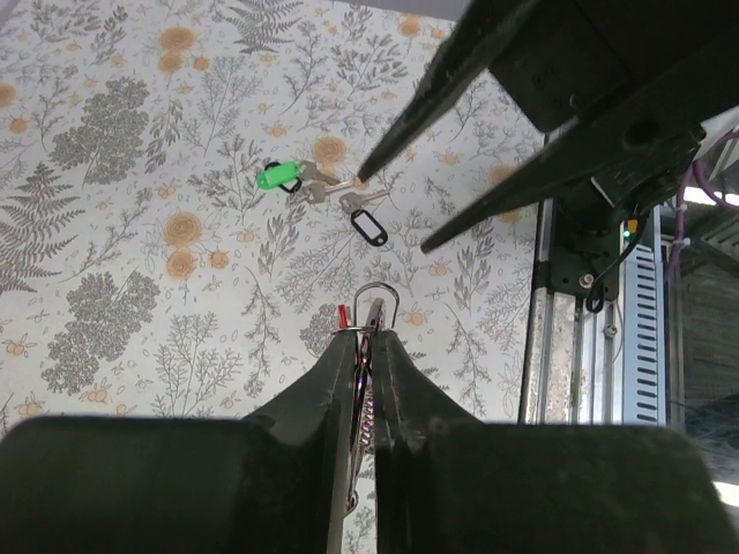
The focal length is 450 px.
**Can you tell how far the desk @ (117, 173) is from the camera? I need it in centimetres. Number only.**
49.3

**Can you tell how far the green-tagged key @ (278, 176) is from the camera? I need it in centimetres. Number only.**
49.0

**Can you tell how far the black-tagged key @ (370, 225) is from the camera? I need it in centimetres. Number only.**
47.4

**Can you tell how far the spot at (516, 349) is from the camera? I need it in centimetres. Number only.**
43.2

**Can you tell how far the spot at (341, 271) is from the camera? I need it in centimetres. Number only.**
45.7

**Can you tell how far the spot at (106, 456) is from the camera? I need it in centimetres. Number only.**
3.2

